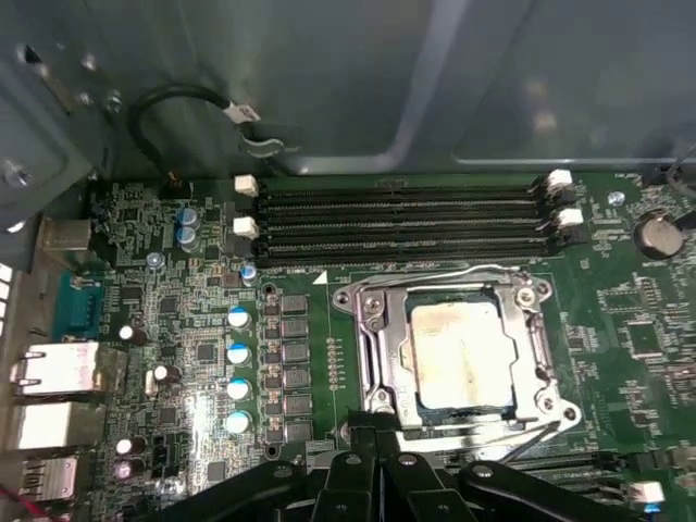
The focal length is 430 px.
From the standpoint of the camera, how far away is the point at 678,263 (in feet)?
0.706

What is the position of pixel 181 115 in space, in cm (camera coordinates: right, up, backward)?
(-6.5, 5.9, -16.8)

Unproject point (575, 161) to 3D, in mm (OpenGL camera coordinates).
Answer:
(119, 55, -221)

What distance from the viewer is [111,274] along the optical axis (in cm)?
18.9

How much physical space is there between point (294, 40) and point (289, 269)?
0.094 metres

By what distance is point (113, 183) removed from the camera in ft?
0.669

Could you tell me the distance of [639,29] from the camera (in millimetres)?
144

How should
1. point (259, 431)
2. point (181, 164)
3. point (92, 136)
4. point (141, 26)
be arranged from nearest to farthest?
point (141, 26) → point (92, 136) → point (259, 431) → point (181, 164)

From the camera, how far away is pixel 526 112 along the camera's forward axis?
18.2cm

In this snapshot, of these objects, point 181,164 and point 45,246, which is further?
point 181,164

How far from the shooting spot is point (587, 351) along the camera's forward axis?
0.642 ft

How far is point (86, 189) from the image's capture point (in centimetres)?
20.0

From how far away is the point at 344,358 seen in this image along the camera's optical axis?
186 millimetres

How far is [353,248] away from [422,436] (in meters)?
0.086

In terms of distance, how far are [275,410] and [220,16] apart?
143mm

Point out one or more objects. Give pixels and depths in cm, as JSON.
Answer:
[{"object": "cpu", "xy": [462, 352], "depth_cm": 18.3}, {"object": "grey case wall", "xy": [327, 88], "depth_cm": 16.4}]

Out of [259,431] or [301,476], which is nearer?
[301,476]

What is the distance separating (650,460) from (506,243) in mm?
105
